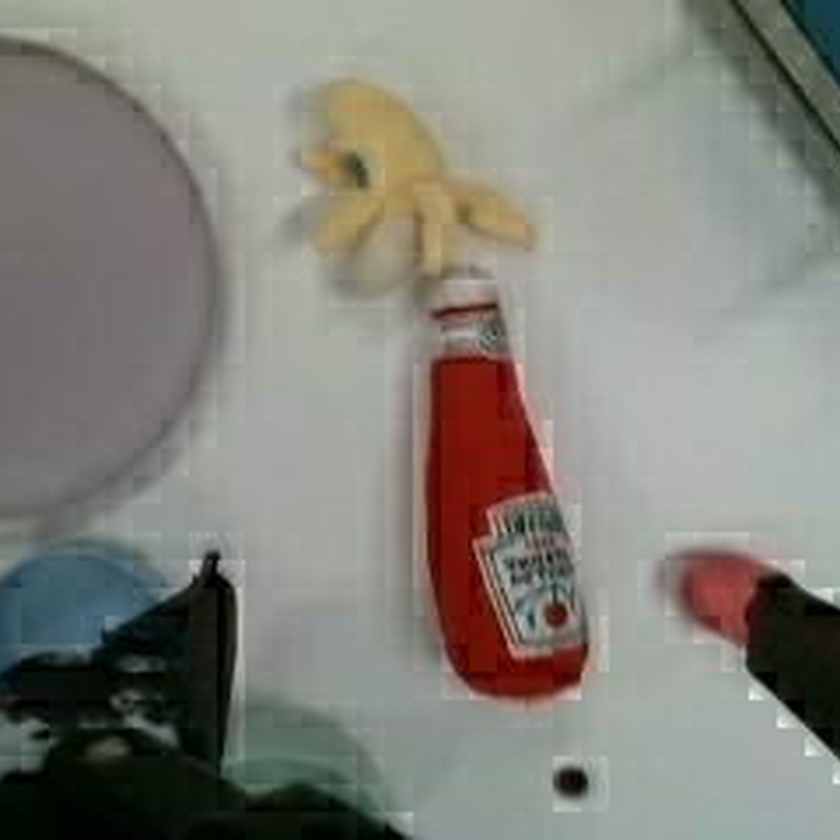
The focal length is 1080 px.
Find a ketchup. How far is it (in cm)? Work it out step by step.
Location: (512, 621)
Opposite edges: (445, 282), (528, 697)
Size in the image = sqrt((528 - 445)**2 + (697 - 282)**2) = 423 px
Actual size ~ 20.9 cm
Distance from the camera = focal length * actual size / size in the image = 1080 * 20.9 / 423 = 53.4 cm
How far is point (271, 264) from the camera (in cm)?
56.1
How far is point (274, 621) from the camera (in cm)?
56.3
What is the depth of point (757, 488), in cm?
57.6
